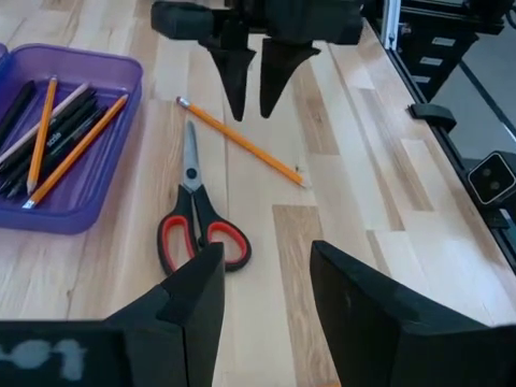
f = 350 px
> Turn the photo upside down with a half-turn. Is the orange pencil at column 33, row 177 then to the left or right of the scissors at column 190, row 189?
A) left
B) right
B
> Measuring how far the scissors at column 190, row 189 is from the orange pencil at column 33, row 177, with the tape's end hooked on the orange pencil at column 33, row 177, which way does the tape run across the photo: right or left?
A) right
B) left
A
